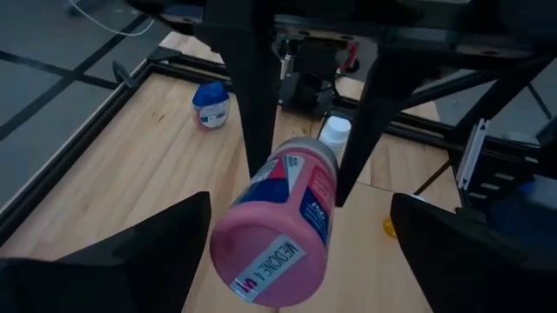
Query: Do I correct left or right to get aligned with the pink bottle at pixel (x=271, y=233)? Reply in plain English.
Result: Hmm, left.
